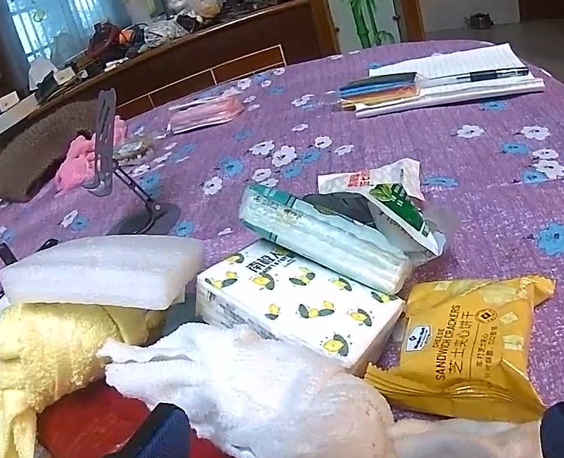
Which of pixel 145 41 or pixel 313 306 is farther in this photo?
pixel 145 41

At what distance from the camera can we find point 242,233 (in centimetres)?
30.1

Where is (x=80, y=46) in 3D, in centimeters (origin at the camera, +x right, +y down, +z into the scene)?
(-73.6, -65.4, 133.3)

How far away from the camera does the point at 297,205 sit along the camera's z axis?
7.03 inches

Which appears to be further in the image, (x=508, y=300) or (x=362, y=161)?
(x=362, y=161)

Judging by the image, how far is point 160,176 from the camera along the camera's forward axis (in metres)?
0.453

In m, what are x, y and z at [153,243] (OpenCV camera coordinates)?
(-0.056, 0.005, 0.183)

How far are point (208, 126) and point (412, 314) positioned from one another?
1.428 feet

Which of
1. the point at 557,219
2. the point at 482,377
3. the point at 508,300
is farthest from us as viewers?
the point at 557,219

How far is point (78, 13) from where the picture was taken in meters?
1.281

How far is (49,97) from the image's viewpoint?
4.119ft

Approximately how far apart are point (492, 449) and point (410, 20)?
4.111 ft

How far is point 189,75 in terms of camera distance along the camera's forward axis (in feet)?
3.826

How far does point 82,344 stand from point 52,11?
1608 mm

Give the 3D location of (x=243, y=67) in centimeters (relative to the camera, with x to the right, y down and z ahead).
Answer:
(-12.0, -45.2, 116.2)

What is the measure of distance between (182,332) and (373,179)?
0.631ft

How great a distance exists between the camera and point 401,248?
0.589 ft

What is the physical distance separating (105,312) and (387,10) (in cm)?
129.8

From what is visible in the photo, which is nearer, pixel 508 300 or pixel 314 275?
pixel 508 300

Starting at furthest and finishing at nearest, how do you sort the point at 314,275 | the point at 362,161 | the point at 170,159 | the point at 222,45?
the point at 222,45 → the point at 170,159 → the point at 362,161 → the point at 314,275

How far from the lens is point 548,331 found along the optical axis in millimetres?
155

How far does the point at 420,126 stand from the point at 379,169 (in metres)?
0.086

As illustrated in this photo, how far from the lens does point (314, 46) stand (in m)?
1.139
